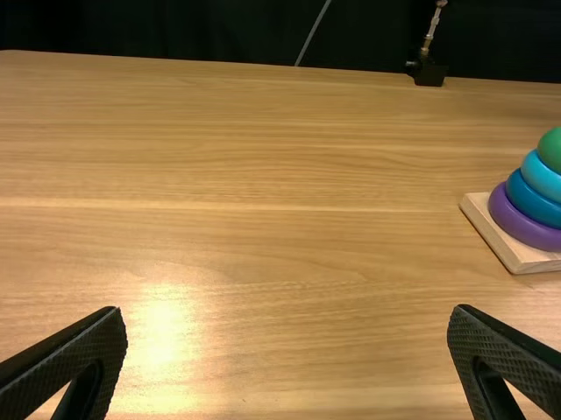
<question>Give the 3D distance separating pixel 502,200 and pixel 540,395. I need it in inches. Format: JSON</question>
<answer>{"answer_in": 10.7}</answer>
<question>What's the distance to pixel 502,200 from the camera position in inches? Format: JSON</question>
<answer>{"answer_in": 11.3}</answer>
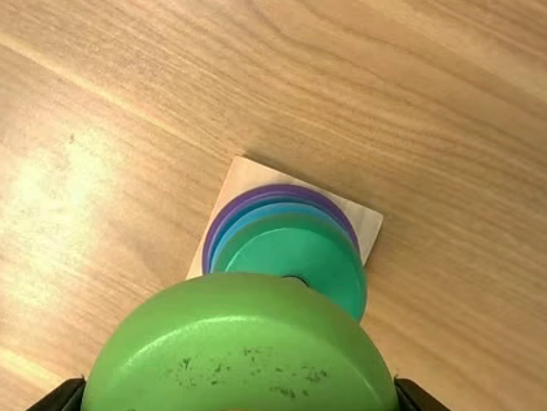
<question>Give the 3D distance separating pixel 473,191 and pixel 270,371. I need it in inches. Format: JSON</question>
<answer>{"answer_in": 9.1}</answer>
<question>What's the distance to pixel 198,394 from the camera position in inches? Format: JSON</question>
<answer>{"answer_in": 3.1}</answer>
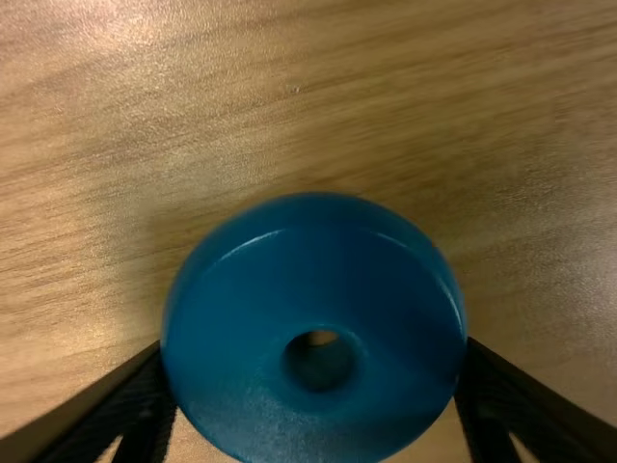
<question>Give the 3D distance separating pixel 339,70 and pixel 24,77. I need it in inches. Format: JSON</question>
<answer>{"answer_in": 2.5}</answer>
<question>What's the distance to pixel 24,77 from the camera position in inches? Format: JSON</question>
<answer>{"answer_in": 3.0}</answer>
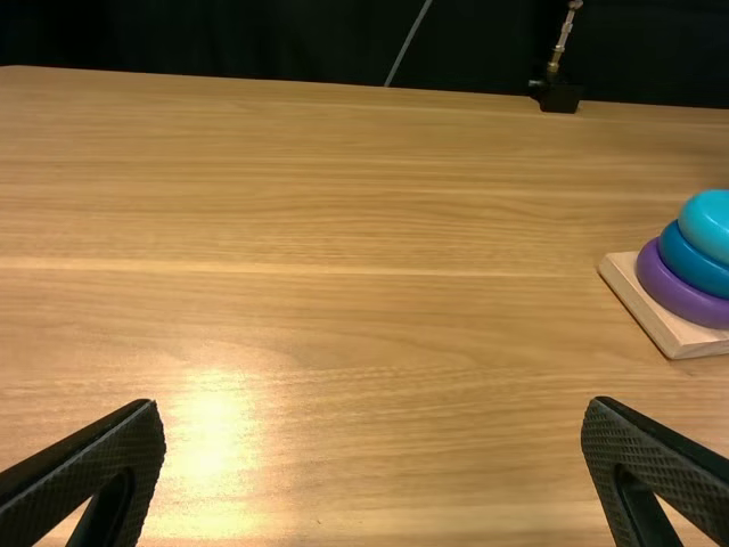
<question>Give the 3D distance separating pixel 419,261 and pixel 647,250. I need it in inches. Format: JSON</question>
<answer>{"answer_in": 6.1}</answer>
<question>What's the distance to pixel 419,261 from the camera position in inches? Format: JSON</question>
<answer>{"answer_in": 12.9}</answer>
